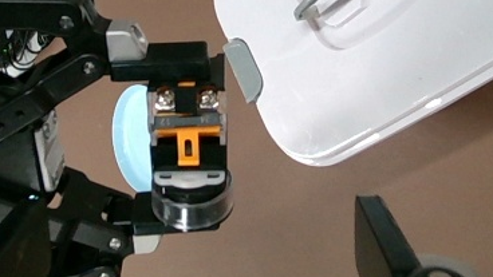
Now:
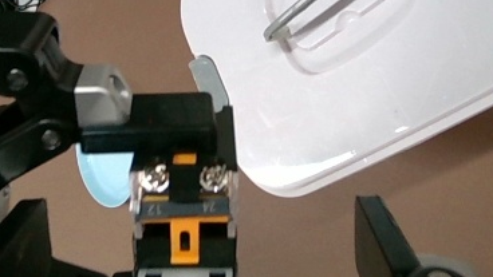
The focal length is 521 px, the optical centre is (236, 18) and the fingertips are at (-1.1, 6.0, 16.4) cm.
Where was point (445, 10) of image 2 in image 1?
out of view
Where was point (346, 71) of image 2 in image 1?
[371, 45]
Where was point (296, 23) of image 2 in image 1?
[324, 2]
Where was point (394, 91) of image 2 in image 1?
[415, 62]
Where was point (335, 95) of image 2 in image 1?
[361, 68]
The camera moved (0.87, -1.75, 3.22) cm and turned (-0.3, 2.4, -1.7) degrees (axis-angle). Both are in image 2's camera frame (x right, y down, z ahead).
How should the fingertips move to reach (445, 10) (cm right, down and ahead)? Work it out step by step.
Same point in image 1: out of view, so can't triangulate
Estimated depth ≈ 33.1 cm
Right of the camera = (x − centre x) × depth / focal length = (445 − 236) × 33.1 / 521 = 13.3 cm
Down from the camera = (y − centre y) × depth / focal length = (10 − 18) × 33.1 / 521 = -0.5 cm
From the fingertips = (right, down, depth) − fingertips = (13.3, -0.5, 33.1) − (-1.1, 6.0, 16.4) = (14.4, -6.5, 16.7) cm
Between the fingers? no
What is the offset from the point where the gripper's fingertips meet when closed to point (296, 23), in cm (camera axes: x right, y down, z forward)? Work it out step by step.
Same point in image 1: (324, 2)
Lens distortion: small
Corrected for the turn = (324, 2) rotated by (0.3, -2.4, 1.7) degrees = (302, 2)
Parallax in y = 2 − 23 = -21 px
Pixels from centre = 2 − 18 = -16 px
Depth = (focal length × move down − pixels from centre × move ahead) / parallax = (521 × (-1.75) − (-16) × 3.22) / (-21) = (-911.75 − (-51.52)) / (-21) = -860.23 / (-21) = 41.0 cm
Right of the camera = (x − centre x) × depth / focal length = (296 − 236) × 41.0 / 521 = 4.7 cm
Down from the camera = (y − centre y) × depth / focal length = (23 − 18) × 41.0 / 521 = 0.4 cm
From the fingertips = (right, down, depth) − fingertips = (4.7, 0.4, 41.0) − (-1.1, 6.0, 16.4) = (5.8, -5.6, 24.6) cm
Between the fingers? no
